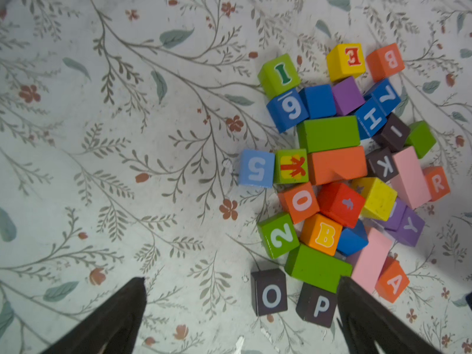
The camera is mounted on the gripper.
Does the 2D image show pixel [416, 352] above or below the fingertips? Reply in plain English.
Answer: In the 2D image, pixel [416, 352] is below the fingertips.
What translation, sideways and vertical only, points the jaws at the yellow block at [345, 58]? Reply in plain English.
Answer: Translate 10.0 centimetres right and 9.7 centimetres up.
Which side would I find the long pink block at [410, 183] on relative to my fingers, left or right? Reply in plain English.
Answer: I'd say right.
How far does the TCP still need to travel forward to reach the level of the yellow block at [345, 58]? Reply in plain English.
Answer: Roughly 16.5 centimetres.
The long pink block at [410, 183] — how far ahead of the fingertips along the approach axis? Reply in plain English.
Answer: About 12.3 centimetres.
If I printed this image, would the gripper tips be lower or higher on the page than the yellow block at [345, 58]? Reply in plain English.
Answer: In the image, the gripper tips appear lower than the yellow block at [345, 58].
